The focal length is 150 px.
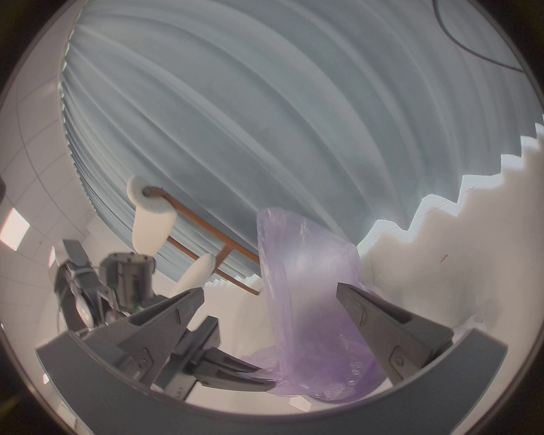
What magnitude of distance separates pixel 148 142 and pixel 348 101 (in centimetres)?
74.7

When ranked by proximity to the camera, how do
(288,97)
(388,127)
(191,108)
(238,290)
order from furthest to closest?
1. (238,290)
2. (191,108)
3. (288,97)
4. (388,127)

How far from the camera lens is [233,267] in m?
0.924

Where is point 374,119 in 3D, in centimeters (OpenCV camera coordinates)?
(24.6, -23.5, 26.4)

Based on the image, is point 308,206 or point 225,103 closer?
point 225,103

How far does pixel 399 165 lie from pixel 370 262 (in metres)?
0.334

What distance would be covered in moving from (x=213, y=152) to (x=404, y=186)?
0.614 meters

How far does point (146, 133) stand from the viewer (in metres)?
0.462

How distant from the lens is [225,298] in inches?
44.15

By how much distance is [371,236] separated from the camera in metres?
0.508

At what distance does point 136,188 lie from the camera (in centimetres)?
30.7

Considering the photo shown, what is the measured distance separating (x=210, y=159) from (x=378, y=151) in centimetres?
49.8

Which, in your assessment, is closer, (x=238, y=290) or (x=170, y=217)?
(x=170, y=217)

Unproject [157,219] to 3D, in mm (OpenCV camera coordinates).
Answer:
(-454, 4, 493)

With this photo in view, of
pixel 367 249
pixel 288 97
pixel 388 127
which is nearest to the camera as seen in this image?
pixel 388 127

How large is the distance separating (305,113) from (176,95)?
0.452 metres

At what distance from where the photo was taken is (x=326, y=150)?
1.294ft

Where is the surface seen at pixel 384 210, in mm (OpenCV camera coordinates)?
(393, -26, 432)

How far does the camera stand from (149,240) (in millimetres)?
548

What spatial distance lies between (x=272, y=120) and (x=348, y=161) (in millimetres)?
249

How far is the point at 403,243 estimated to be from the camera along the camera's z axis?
0.383m

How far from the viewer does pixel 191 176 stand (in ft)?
1.837

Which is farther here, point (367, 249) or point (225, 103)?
point (367, 249)
